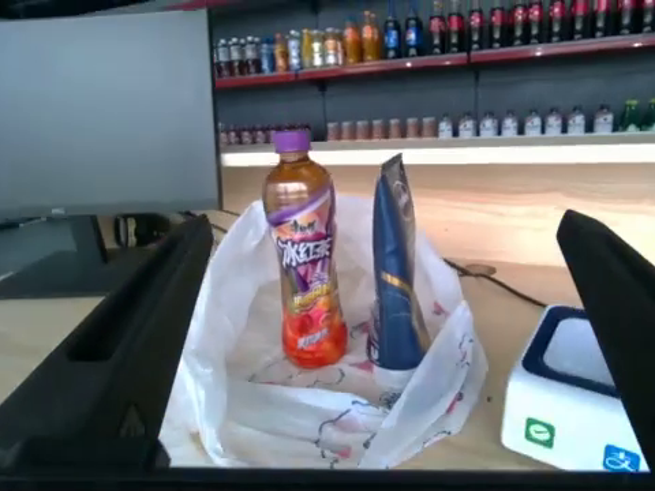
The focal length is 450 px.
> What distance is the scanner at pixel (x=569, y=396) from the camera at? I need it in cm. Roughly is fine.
Approximately 27 cm.
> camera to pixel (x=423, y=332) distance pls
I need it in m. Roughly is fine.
Approximately 0.37 m.
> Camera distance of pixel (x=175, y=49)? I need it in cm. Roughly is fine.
Approximately 63 cm.
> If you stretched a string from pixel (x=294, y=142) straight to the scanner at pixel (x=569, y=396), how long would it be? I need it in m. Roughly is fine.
Approximately 0.28 m.
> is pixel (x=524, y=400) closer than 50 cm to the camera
Yes.
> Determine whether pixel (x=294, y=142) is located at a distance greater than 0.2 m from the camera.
Yes.
